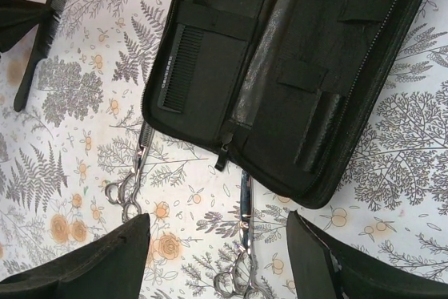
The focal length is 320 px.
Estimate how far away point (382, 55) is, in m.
0.180
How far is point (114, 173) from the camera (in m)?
0.364
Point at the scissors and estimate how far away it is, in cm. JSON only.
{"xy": [117, 195], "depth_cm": 36.4}
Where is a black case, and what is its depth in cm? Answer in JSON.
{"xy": [270, 72], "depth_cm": 25.2}
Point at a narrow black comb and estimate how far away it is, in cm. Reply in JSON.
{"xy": [178, 75], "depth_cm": 29.4}
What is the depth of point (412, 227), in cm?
22.2
